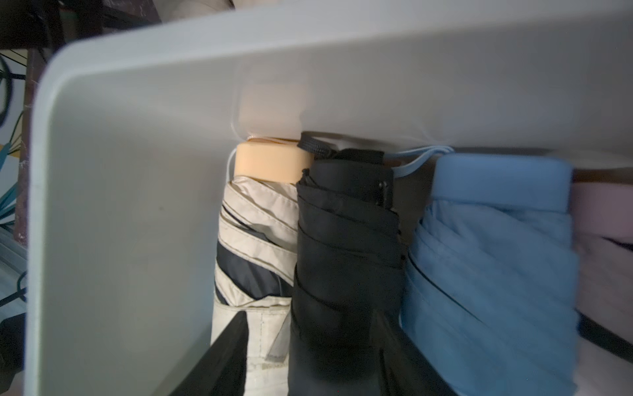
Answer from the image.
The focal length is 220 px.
Operator: Okay, the black umbrella located at (345, 240) versus the cream-and-navy umbrella located at (253, 247): which one's closer to the camera? Tell me briefly.
Robot: It looks like the black umbrella is nearer.
Operator: depth of the blue umbrella located at (490, 256)
Give it in cm. Tell me briefly.
Robot: 10.0 centimeters from the camera.
Operator: Please estimate how far the blue umbrella located at (490, 256) lies from the cream-and-navy umbrella located at (253, 247). Give it in cm. Tell me briefly.
Robot: The distance is about 11.9 centimeters.
Operator: What is the direct line distance between the point at (495, 276) and the black umbrella located at (345, 240) (cm)? Tell me briefly.
Robot: Best guess: 6.7 centimeters.
Operator: Which of the point at (145, 325) and the point at (422, 307) is the camera farther from? Tell me briefly.
Robot: The point at (145, 325), it's more distant.
Operator: Guess how far the point at (521, 177) is from the lens. Give it in cm. Tell me briefly.
Robot: Roughly 10.0 centimeters from the viewpoint.
Operator: I need to know: is the point at (48, 365) over 8 centimeters from the camera?
Robot: yes
